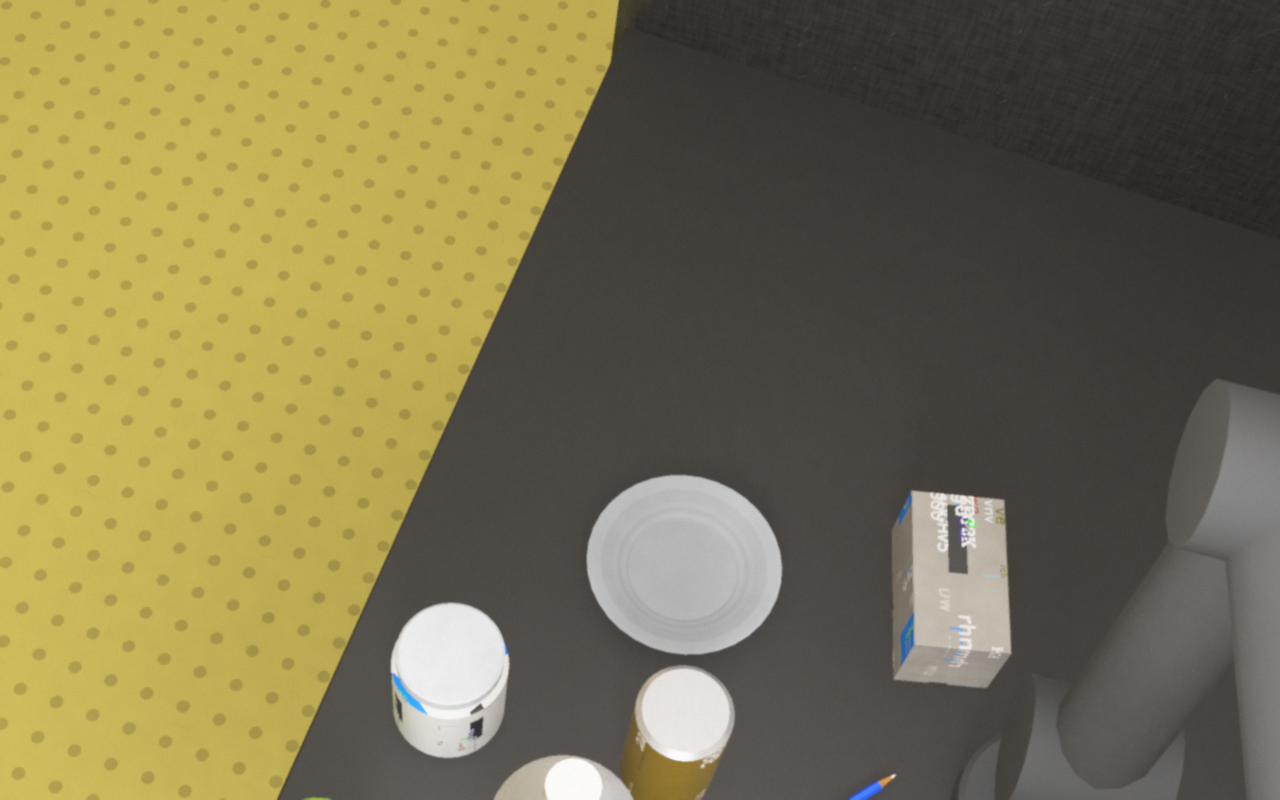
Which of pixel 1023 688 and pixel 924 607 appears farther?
pixel 924 607

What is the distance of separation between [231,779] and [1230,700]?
1.023 metres

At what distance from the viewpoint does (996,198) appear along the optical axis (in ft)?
5.280

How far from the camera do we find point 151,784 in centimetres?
190.1

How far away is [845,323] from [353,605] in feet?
2.449

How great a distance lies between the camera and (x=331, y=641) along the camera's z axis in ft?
6.554

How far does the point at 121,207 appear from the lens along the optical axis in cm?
224.7

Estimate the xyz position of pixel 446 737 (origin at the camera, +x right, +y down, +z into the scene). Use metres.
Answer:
(-0.133, 0.232, 1.270)

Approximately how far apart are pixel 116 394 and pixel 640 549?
94.2 cm

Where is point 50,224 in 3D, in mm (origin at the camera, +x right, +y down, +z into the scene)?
(-709, -211, 2225)

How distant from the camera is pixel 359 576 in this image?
203.8 cm

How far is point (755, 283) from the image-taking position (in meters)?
1.540

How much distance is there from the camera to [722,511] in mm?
1418

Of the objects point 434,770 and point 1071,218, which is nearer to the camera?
point 434,770

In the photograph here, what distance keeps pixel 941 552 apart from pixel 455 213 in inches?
43.10

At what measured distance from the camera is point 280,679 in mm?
1971
